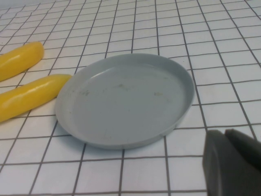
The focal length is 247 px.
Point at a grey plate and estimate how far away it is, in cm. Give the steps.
Pixel: (122, 98)
Endpoints: (55, 109), (193, 94)
Size in the image = sqrt((193 - 55)^2 + (109 - 94)^2) = 139 px
Actual size ≈ 18.9 cm
Depth = focal length * actual size / size in the image = 247 * 18.9 / 139 = 33.6 cm
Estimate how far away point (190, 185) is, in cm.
24.6
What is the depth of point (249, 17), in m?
0.500
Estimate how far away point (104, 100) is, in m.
0.364
